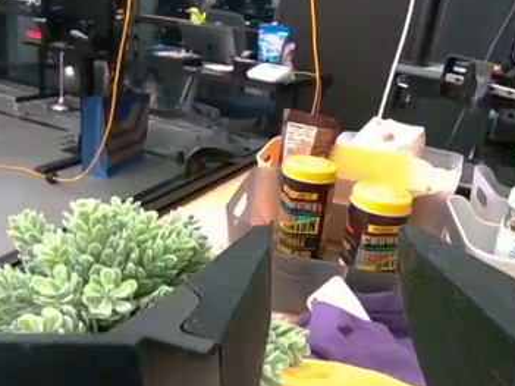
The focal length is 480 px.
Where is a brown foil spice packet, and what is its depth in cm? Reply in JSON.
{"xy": [310, 131], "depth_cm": 59.6}
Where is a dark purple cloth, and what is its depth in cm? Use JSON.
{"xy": [355, 342], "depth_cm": 32.2}
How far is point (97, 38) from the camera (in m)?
2.308
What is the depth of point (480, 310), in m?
0.068
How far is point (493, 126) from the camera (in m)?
0.680
